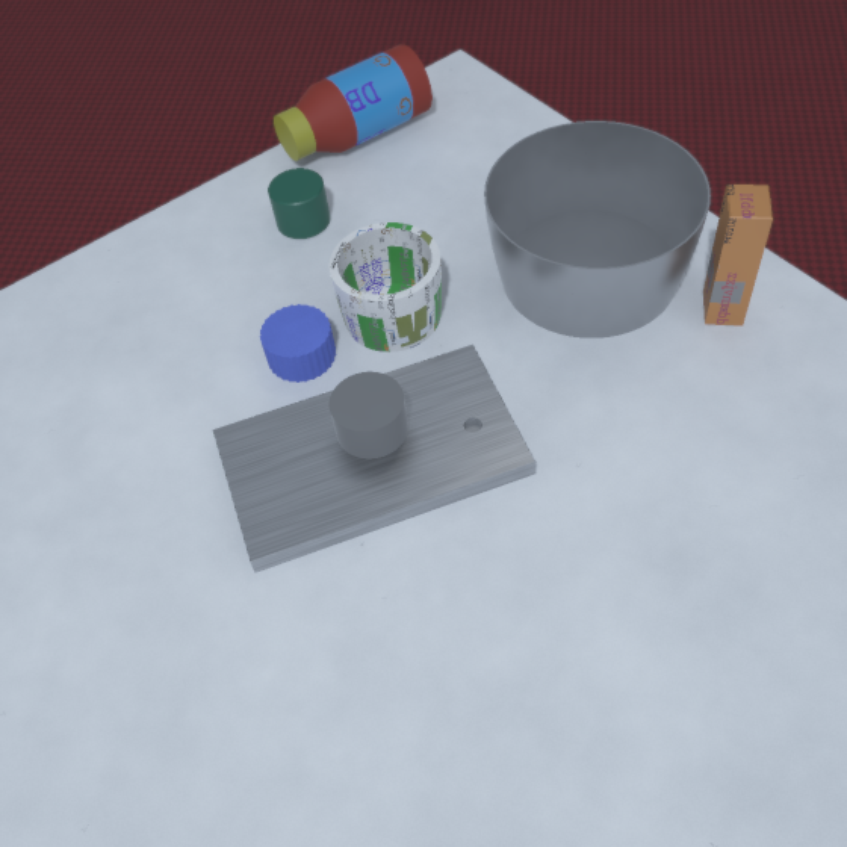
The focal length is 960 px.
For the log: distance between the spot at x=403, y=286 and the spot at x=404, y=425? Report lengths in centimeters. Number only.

11.3

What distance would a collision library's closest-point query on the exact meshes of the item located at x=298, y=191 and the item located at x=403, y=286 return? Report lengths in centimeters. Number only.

5.4

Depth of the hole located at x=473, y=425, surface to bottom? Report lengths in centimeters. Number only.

0.4

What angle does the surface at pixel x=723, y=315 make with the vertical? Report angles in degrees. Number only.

0

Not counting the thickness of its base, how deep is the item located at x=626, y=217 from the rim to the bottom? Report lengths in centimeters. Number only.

5.6

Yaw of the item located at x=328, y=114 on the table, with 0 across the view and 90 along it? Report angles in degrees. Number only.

34

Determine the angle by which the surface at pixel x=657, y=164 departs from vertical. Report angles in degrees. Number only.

6

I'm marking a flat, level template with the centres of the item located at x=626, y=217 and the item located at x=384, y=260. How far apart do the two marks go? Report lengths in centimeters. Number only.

11.4

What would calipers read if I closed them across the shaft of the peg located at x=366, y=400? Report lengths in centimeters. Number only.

3.6

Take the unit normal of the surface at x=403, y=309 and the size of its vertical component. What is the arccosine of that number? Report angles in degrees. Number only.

88

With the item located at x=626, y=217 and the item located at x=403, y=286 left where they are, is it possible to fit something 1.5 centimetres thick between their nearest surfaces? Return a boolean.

true

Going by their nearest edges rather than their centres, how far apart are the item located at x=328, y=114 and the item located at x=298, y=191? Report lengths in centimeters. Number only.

2.4

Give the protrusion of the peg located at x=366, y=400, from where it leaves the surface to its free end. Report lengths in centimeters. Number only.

2.3

